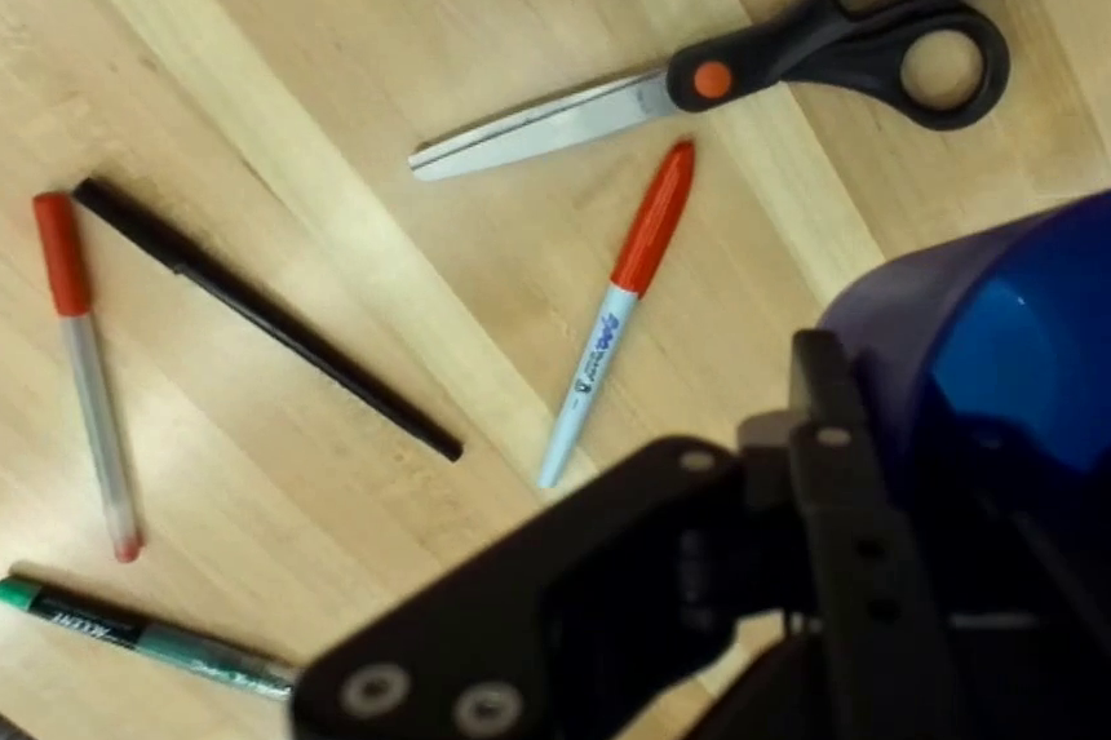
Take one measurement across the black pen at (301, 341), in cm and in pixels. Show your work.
Actual size ~ 14.8 cm
Edges: (80, 184), (461, 454)
Size in pixels = sqrt((461 - 80)**2 + (454 - 184)**2) = 467 px
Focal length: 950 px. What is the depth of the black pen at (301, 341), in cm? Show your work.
Depth = focal length * actual size / size in pixels = 950 * 14.8 / 467 = 30.1 cm
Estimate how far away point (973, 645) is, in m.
0.09
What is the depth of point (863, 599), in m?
0.09
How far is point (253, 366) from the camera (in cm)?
33.0
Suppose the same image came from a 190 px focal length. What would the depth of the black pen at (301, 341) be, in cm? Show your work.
Depth = focal length * actual size / size in pixels = 190 * 14.8 / 467 = 6.0 cm
